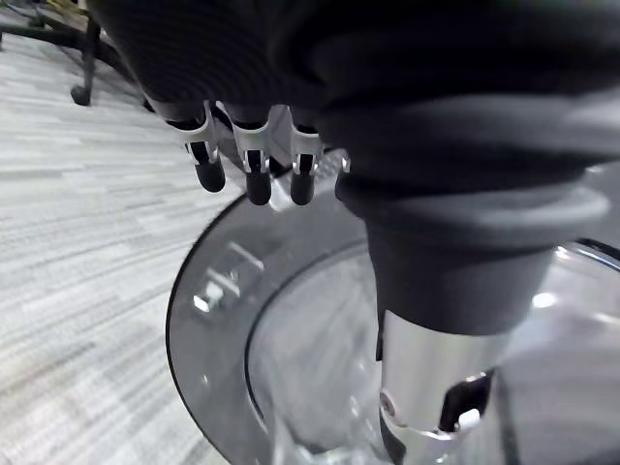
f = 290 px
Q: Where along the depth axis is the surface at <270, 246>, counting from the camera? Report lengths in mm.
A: 227
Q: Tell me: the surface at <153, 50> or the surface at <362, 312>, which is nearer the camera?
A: surface at <153, 50>
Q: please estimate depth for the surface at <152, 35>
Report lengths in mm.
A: 65
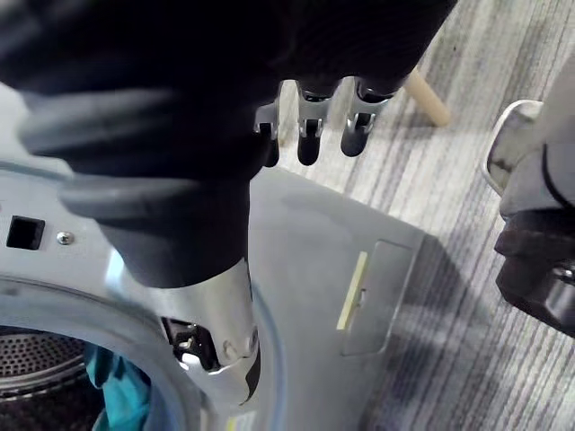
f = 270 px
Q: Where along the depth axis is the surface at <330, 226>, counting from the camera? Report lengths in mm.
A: 289
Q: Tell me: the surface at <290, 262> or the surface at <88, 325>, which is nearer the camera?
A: surface at <88, 325>
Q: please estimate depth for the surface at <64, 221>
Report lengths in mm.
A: 169
